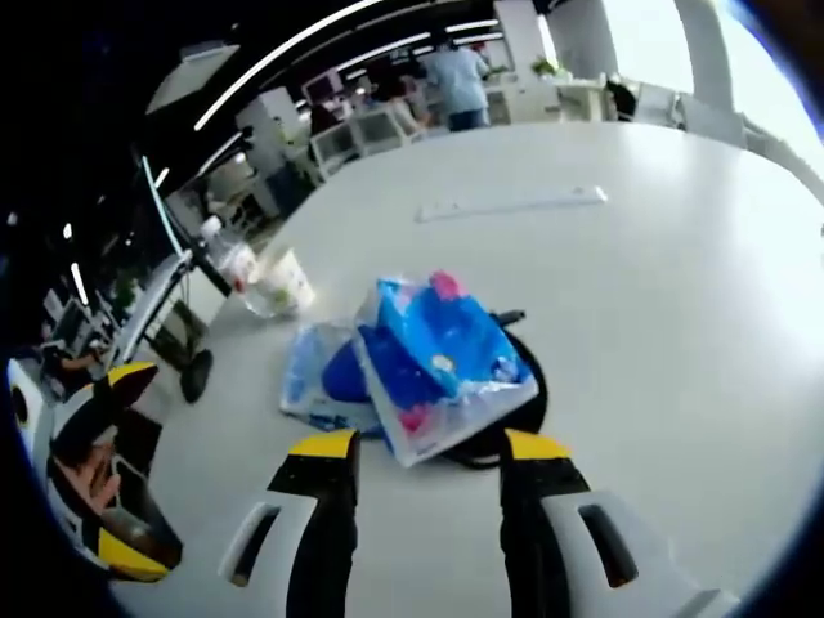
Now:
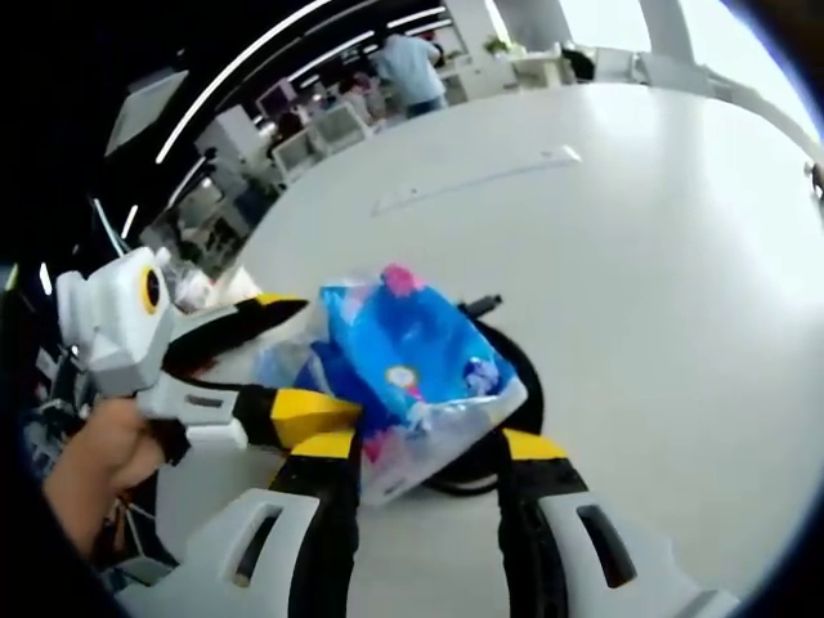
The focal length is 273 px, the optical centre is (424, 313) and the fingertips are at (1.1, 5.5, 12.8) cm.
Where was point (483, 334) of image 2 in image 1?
[509, 340]
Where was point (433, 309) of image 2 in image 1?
[470, 314]
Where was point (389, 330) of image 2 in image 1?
[433, 325]
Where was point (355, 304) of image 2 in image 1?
[405, 299]
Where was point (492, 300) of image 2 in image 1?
[517, 314]
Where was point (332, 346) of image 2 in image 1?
[380, 331]
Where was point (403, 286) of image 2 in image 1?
[448, 291]
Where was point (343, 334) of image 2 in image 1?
[395, 321]
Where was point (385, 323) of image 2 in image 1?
[430, 319]
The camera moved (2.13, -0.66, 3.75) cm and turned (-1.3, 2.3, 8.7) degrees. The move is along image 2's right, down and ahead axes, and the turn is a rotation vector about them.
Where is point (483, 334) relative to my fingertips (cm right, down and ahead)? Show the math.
In image 1: (509, 340)
Lens distortion: too large to triangulate
Estimated depth: about 17.6 cm
Right of the camera = (x - centre x) * depth / focal length = (483 - 424) * 17.6 / 273 = 3.8 cm
Down from the camera = (y - centre y) * depth / focal length = (334 - 313) * 17.6 / 273 = 1.4 cm
From the fingertips = (right, down, depth) - fingertips = (3.8, 1.4, 17.6) - (1.1, 5.5, 12.8) = (2.7, -4.1, 4.8) cm
Is that point where the fingertips would close? no
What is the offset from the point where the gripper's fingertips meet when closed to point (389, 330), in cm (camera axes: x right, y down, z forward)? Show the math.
In image 1: (433, 325)
Lens distortion: small
Without the rotation = (433, 325) rotated by (1.3, -2.3, -8.7) degrees = (423, 318)
Shift in x = 423 - 389 = 34 px
Pixels from centre = 423 - 424 = -1 px
Depth = (focal length * move right - pixels from centre * move ahead) / shift = (273 * 2.13 - (-1) * 3.75) / 34 = (581.49 - (-3.75)) / 34 = 585.24 / 34 = 17.2 cm
Right of the camera = (x - centre x) * depth / focal length = (389 - 424) * 17.2 / 273 = -2.2 cm
Down from the camera = (y - centre y) * depth / focal length = (330 - 313) * 17.2 / 273 = 1.1 cm
From the fingertips = (right, down, depth) - fingertips = (-2.2, 1.1, 17.2) - (1.1, 5.5, 12.8) = (-3.3, -4.4, 4.4) cm
Is that point where the fingertips would close? no
